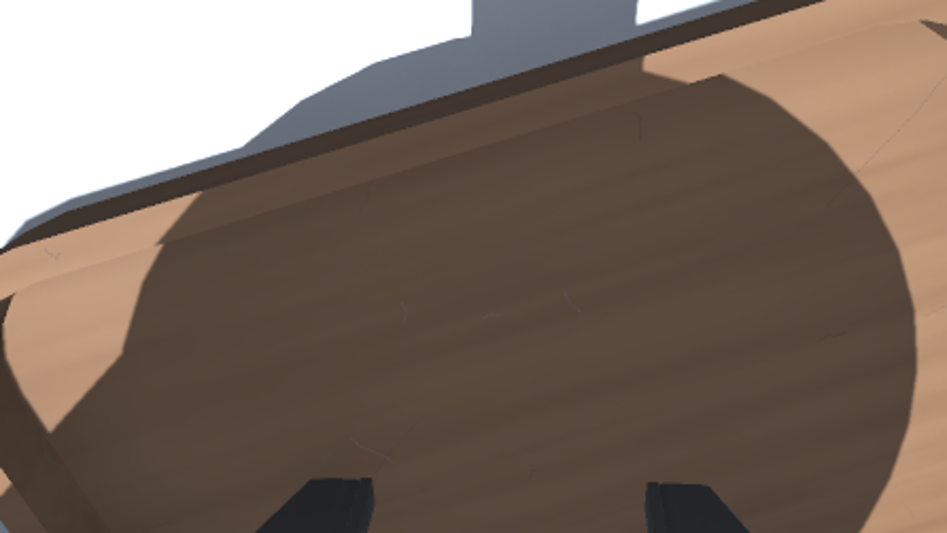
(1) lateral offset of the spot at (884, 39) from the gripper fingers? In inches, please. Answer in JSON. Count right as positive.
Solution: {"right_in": 1.5}
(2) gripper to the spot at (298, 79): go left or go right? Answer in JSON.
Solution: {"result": "left"}
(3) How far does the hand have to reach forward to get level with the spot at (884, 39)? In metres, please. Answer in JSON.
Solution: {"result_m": 0.016}
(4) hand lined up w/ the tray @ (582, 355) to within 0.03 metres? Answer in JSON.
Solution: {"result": true}
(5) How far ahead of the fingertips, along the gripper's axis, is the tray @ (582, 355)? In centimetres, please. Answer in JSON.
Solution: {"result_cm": 0.9}
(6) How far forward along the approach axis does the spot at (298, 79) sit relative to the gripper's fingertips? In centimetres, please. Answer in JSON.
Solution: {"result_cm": 1.1}
